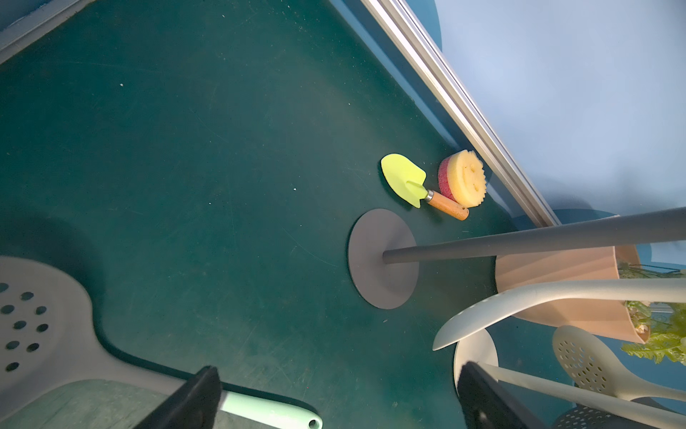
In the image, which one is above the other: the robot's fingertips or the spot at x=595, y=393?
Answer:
The robot's fingertips appear above the spot at x=595, y=393 in the image.
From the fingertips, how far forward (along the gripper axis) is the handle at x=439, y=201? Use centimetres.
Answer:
Something like 32.1cm.
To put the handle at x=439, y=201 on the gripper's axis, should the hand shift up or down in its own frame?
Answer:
Shift down.
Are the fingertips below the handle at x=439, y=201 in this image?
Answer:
Yes.
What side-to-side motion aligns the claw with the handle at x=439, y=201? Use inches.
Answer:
6.7in right.
